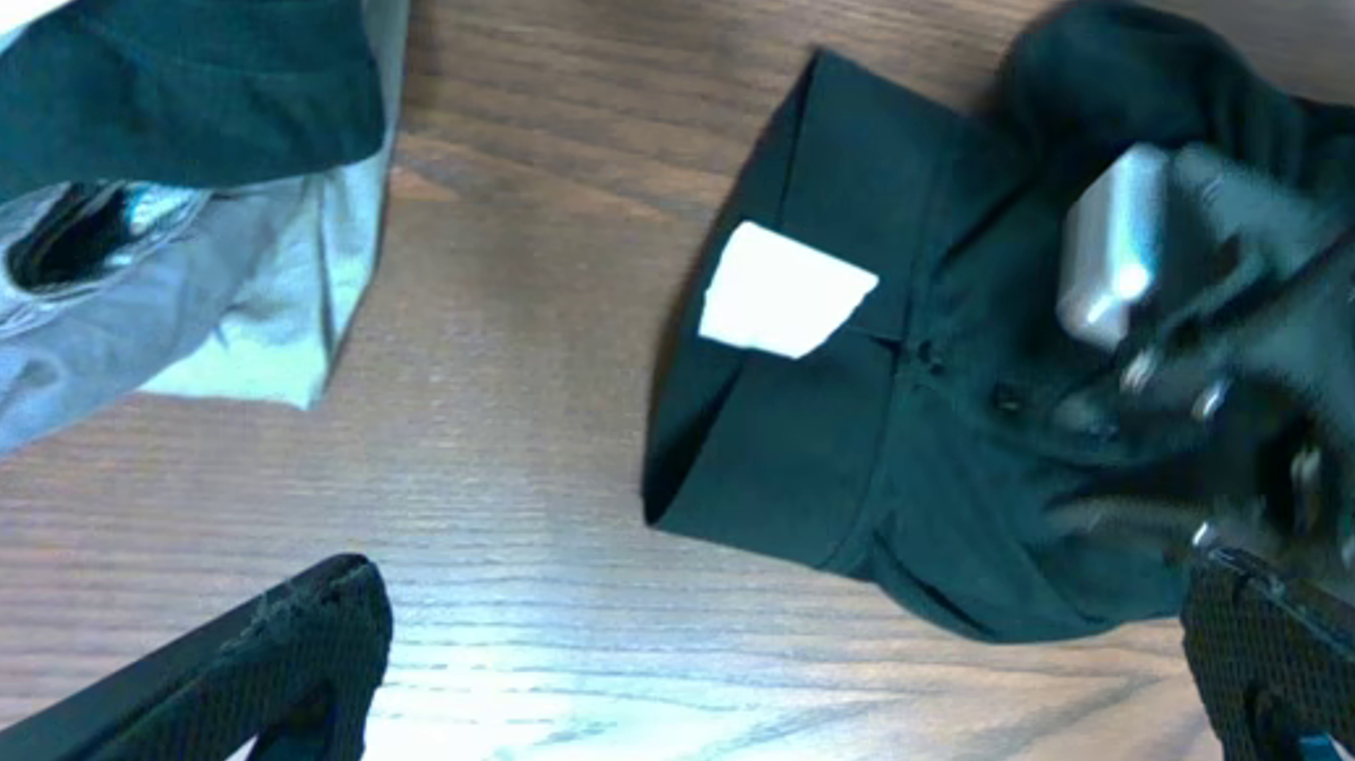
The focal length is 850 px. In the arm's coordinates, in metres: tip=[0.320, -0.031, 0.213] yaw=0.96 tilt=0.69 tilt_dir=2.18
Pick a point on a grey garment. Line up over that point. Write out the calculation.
Grey garment: pixel (37, 375)
Where the gripper would land: (612, 495)
Offset right in the picture ≈ -0.149 m
Offset up in the picture ≈ 0.033 m
Picture right, in the arm's axes = (cos(yaw), sin(yaw)) = (cos(0.96), sin(0.96)) = (0.574, 0.819)
Picture up, in the arm's axes = (-sin(yaw), cos(yaw)) = (-0.819, 0.574)
Move = offset right * picture right + offset up * picture up = -0.149 * (0.574, 0.819) + 0.033 * (-0.819, 0.574) = (-0.113, -0.103) m
Goal = tip + move = (0.320, -0.031) + (-0.113, -0.103) = (0.207, -0.134) m
Distance to move = sqrt((-0.113)^2 + (-0.103)^2) = 0.153 m
Lined up to begin with (within 0.02 m)? 0.153 >= 0.02, so no
